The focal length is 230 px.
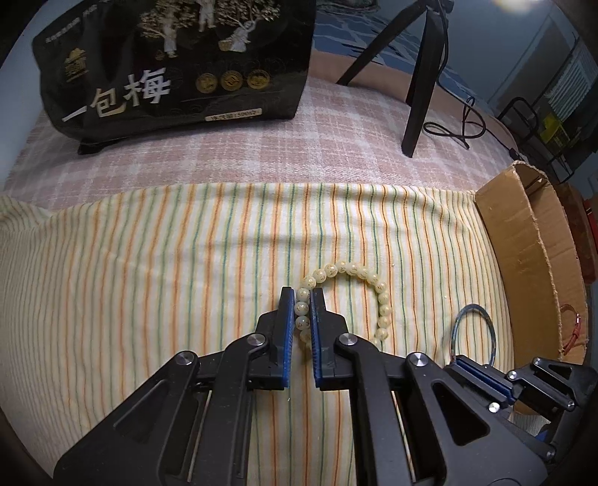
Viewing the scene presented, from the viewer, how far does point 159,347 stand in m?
0.100

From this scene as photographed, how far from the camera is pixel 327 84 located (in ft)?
0.745

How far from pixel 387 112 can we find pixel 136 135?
26.1 cm

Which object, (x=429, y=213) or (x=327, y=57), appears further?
(x=327, y=57)

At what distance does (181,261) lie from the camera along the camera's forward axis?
12.1cm

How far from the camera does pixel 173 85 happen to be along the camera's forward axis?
0.411ft

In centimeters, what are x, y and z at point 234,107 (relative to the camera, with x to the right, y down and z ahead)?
(-5.2, -10.1, 15.7)

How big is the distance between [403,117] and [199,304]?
0.279 m

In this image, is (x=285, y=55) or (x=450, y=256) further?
(x=450, y=256)

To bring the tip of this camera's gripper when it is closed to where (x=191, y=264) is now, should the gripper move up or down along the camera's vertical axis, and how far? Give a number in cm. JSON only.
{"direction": "up", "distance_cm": 1.8}

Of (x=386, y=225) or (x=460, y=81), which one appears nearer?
(x=386, y=225)

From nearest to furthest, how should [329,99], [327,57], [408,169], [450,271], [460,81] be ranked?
[450,271] → [408,169] → [329,99] → [327,57] → [460,81]

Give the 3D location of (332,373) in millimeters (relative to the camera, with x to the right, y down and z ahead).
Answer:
(11, 45, 66)

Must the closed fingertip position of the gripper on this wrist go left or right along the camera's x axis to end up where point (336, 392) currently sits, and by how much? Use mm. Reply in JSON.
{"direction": "right", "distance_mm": 21}

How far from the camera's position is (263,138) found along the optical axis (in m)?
0.173

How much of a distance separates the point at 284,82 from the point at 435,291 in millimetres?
191

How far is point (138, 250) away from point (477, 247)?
26.5 cm

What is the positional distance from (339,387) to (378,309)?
74mm

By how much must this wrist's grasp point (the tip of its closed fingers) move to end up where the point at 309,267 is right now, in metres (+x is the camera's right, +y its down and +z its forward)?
(0.006, -0.017, 0.003)

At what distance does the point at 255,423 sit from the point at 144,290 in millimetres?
98

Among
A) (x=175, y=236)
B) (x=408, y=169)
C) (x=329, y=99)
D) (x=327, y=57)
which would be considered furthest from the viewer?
(x=327, y=57)

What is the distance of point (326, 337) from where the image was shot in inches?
3.22

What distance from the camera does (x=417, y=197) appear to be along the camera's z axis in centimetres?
16.2

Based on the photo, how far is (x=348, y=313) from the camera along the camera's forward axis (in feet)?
0.415

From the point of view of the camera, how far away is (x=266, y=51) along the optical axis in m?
0.123

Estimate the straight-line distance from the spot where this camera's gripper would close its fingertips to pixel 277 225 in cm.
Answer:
4.4

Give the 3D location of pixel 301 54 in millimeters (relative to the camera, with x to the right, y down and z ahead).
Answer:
(2, -131, 129)
